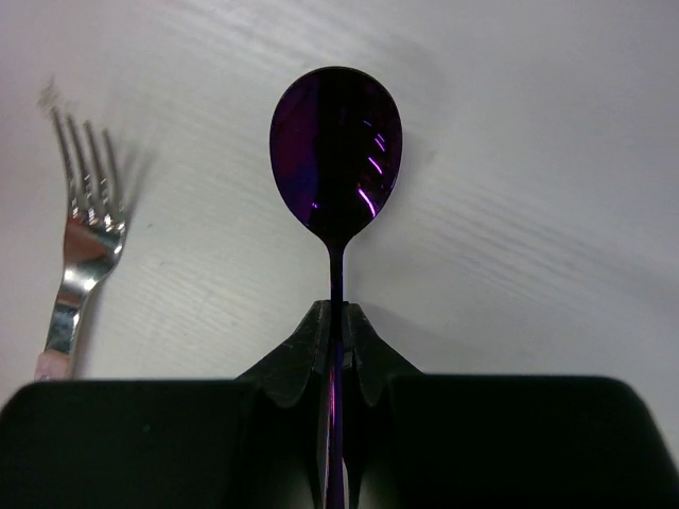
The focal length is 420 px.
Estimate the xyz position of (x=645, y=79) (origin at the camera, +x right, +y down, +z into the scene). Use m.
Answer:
(0.102, -0.057, 0.136)

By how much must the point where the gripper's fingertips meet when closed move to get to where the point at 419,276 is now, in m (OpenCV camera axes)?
(0.031, -0.012, 0.009)

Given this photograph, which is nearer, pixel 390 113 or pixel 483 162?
pixel 390 113

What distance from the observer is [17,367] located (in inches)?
7.24

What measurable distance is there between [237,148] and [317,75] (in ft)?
0.17

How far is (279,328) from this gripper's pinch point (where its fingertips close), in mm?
31

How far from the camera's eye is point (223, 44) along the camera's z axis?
145 mm

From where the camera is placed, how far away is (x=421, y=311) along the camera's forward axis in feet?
0.53

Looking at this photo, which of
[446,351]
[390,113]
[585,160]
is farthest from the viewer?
[446,351]

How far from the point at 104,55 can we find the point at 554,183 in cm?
16.7

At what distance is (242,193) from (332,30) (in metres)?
0.07

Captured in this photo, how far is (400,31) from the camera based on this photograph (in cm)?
13.9

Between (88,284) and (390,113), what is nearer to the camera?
(390,113)

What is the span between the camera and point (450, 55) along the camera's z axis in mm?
140

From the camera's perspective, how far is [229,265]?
0.16 m

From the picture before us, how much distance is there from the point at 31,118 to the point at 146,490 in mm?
178

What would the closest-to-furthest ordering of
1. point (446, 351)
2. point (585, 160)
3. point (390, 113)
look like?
point (390, 113) < point (585, 160) < point (446, 351)

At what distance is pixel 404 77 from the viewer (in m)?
0.14

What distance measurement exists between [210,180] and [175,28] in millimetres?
54

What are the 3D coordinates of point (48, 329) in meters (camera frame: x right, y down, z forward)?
(-0.124, 0.033, 0.178)

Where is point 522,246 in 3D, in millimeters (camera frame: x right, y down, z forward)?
(68, -2, 152)

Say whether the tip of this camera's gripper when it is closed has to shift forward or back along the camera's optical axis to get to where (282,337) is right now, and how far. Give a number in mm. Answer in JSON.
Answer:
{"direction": "forward", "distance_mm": 20}

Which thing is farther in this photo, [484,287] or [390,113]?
[484,287]

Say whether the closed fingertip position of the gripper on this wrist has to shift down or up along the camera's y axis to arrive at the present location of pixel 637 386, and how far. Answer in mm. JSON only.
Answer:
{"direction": "down", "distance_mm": 31}

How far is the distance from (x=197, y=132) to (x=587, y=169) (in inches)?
5.48

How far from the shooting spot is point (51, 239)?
6.60 inches

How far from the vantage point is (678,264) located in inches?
5.85
